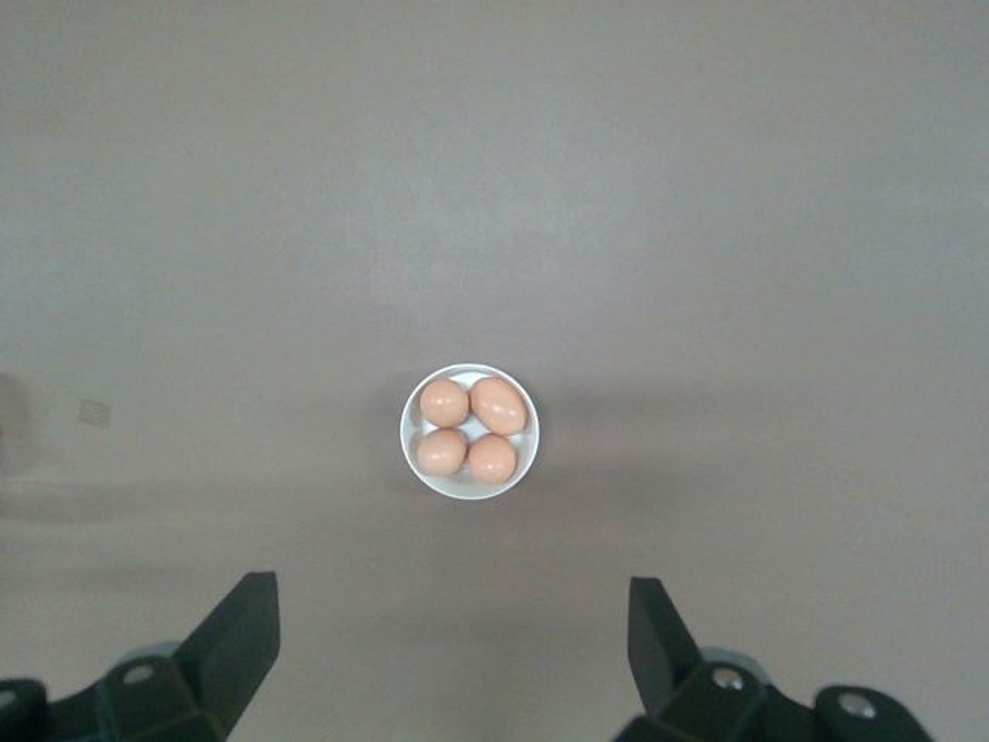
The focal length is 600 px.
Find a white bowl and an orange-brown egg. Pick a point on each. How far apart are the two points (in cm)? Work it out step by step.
White bowl: at (458, 486), depth ≈ 52.8 cm
Orange-brown egg: at (441, 452), depth ≈ 51.3 cm
Difference across the image ≈ 3.5 cm
Depth difference = 52.8 − 51.3 = 1.5 cm
Distance = √(difference across the image² + depth difference²) = √(3.5² + 1.5²) = 3.8 cm
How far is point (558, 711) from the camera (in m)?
0.596
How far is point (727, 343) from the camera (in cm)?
54.5
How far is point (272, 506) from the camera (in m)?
0.576
